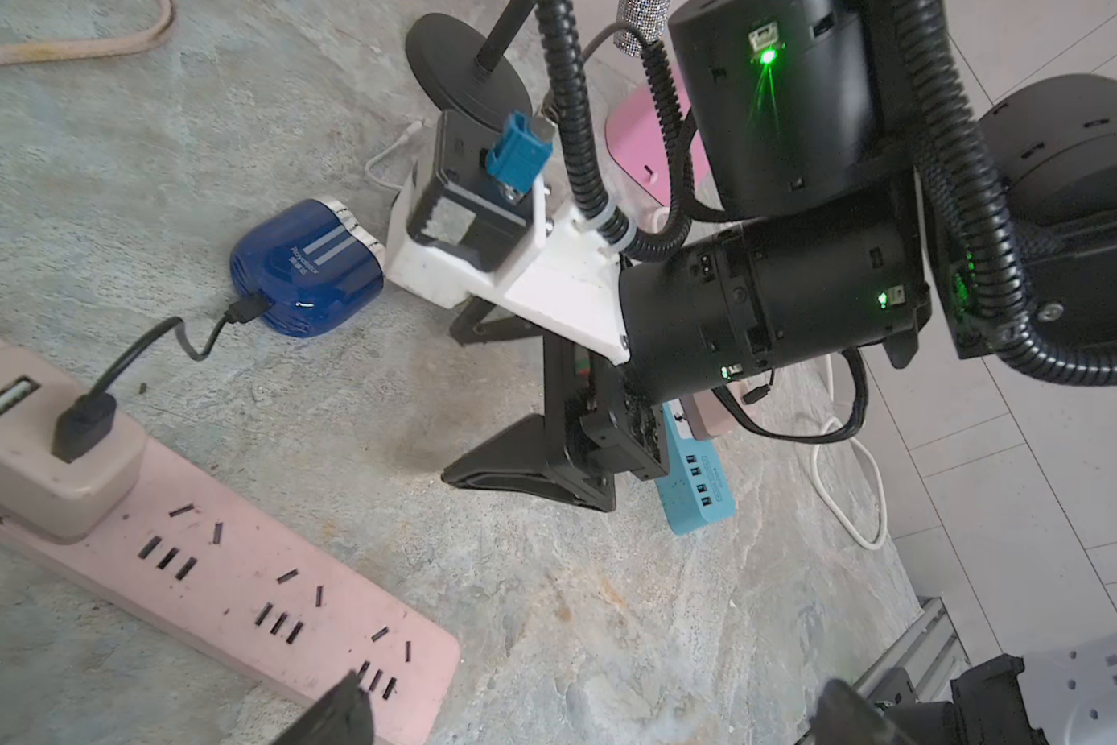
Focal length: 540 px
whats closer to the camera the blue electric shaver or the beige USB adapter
The beige USB adapter is closer to the camera.

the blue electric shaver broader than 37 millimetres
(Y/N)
Y

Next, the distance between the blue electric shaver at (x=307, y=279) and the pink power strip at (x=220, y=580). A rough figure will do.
132 millimetres

